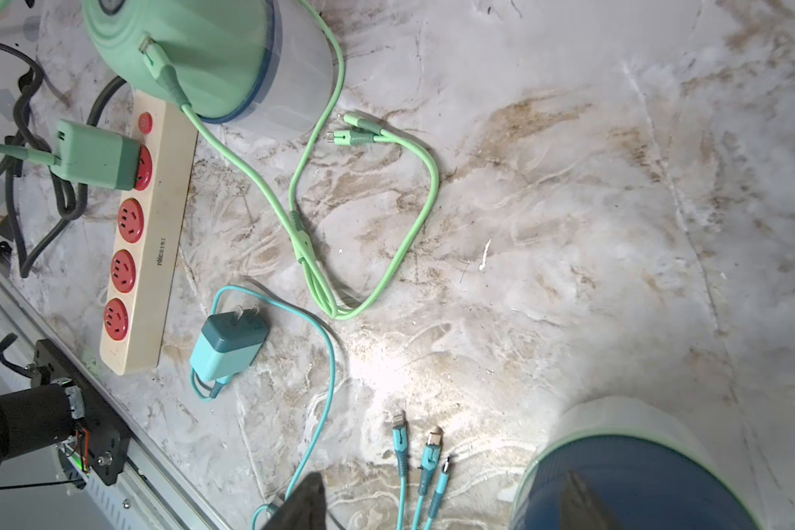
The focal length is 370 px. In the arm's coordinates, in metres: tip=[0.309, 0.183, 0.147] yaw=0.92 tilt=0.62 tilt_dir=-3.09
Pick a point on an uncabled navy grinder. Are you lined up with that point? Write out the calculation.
Uncabled navy grinder: pixel (665, 512)
Going straight down, the gripper lands at: (539, 375)
Gap right in the picture ≈ 0.053 m
Gap up in the picture ≈ -0.010 m
Picture right, in the arm's axes = (cos(yaw), sin(yaw)) = (cos(0.92), sin(0.92)) = (0.606, 0.796)
Picture up, in the arm's axes = (-sin(yaw), cos(yaw)) = (-0.796, 0.606)
Move = gap right × picture right + gap up × picture up = 0.053 × (0.606, 0.796) + (-0.010) × (-0.796, 0.606) = (0.040, 0.036) m
Goal = tip + move = (0.309, 0.183) + (0.040, 0.036) = (0.349, 0.219) m
Distance to move = √(0.040² + 0.036²) = 0.054 m
Lined up (within 0.02 m)? 0.054 ≥ 0.02, so no
